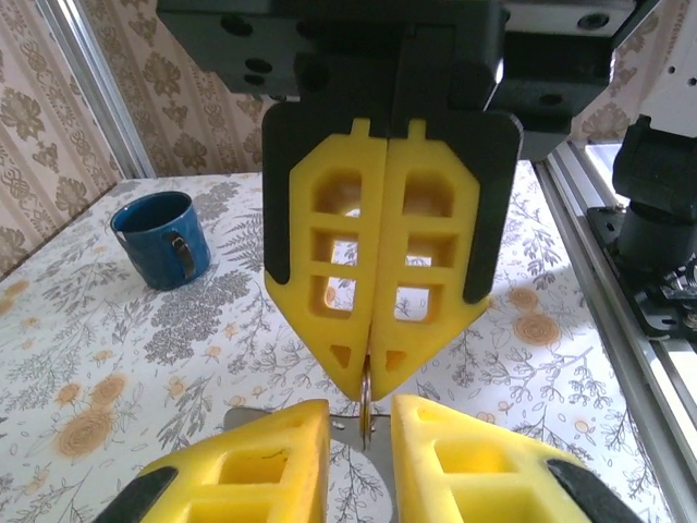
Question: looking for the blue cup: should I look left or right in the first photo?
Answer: left

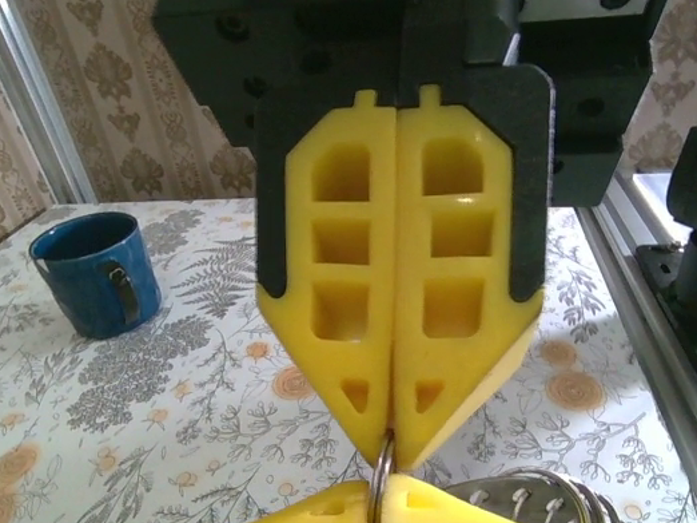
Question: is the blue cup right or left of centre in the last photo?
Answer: left

